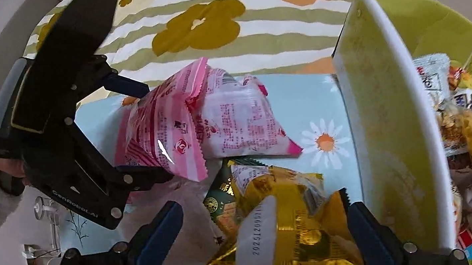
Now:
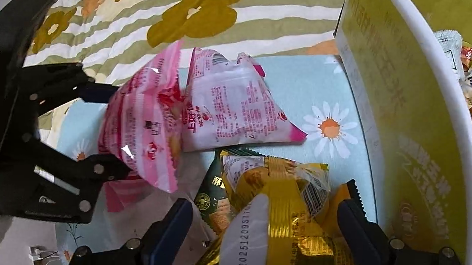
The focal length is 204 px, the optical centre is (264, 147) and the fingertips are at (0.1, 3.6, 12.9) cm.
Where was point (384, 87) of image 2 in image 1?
[374, 108]
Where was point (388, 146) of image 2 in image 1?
[376, 160]
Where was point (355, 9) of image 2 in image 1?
[352, 37]
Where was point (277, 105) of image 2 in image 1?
[277, 123]
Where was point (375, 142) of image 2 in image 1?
[364, 156]
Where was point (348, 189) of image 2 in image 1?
[340, 196]
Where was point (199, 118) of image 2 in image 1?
[207, 130]
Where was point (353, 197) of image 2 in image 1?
[348, 203]
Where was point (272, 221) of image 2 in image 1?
[279, 217]
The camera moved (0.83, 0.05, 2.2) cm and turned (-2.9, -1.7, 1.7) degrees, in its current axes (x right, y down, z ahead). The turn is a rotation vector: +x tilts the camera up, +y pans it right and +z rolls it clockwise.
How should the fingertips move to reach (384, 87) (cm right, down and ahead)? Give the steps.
Same point in image 1: (374, 108)
Lens distortion: too large to triangulate
Depth: about 11.9 cm
Right of the camera: about 8.3 cm
Down from the camera: about -4.1 cm
Offset = (right, down, depth) - fingertips = (8.3, -4.1, 11.9) - (0.1, 3.6, 12.9) = (8.2, -7.7, -1.0) cm
If I closed now, would that point be between the fingertips? no
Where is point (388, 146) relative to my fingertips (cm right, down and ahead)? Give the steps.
Same point in image 1: (376, 160)
Lens distortion: too large to triangulate
Depth: about 12.6 cm
Right of the camera: about 8.9 cm
Down from the camera: about -0.1 cm
Offset = (right, down, depth) - fingertips = (8.9, -0.1, 12.6) - (0.1, 3.6, 12.9) = (8.8, -3.7, -0.3) cm
If I closed now, would that point be between the fingertips? no
